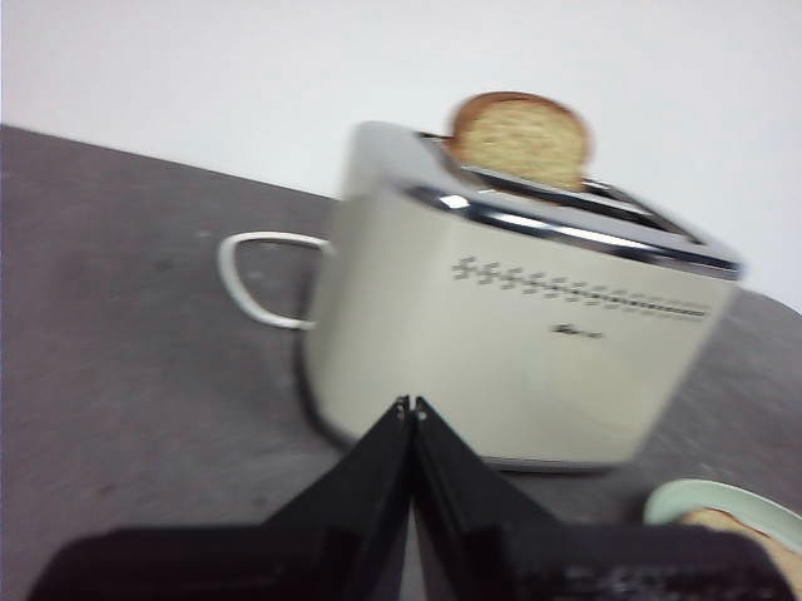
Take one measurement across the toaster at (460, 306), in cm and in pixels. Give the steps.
Physical span ≈ 25.0 cm
Edges: (321, 267), (688, 370)
Apparent span = √((688 − 321)² + (370 − 267)²) = 381 px
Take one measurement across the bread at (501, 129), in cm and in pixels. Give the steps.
Physical span ≈ 9.5 cm
Edges: (455, 117), (588, 152)
Apparent span = √((588 − 455)² + (152 − 117)²) = 138 px
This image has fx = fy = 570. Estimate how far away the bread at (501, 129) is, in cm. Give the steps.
Depth = focal length × physical span / apparent span = 570 × 9.5 / 138 = 39.2 cm
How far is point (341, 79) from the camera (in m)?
0.72
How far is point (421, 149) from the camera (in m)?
0.34
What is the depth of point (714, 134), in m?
0.90
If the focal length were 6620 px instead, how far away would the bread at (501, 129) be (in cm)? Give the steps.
Depth = focal length × physical span / apparent span = 6620 × 9.5 / 138 = 455.7 cm
